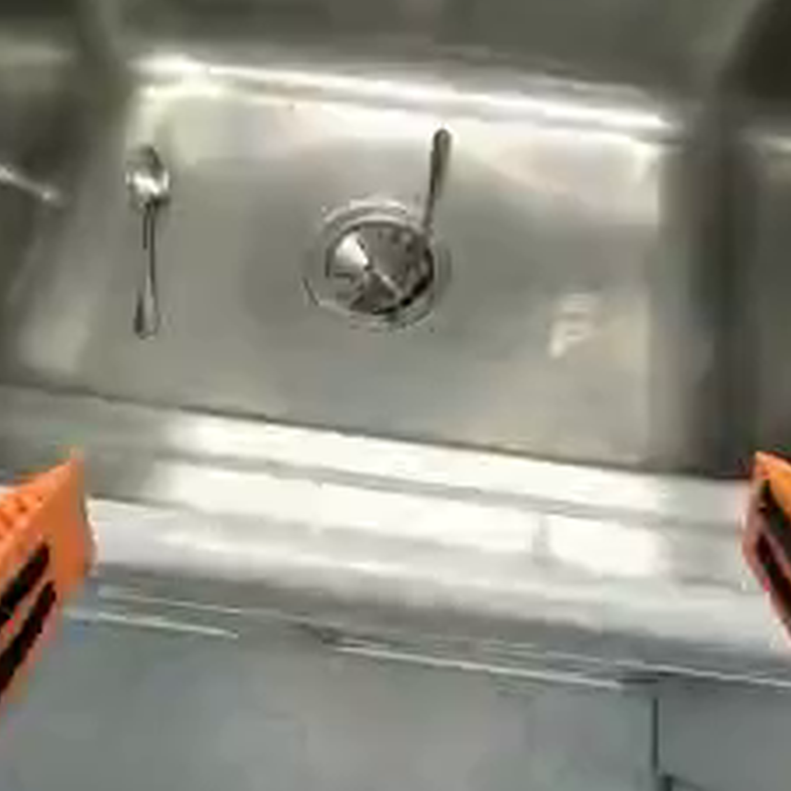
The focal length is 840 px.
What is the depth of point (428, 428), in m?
0.588
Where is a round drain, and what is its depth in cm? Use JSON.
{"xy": [372, 271], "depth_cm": 65.3}
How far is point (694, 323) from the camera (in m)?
0.589
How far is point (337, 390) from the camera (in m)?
0.605
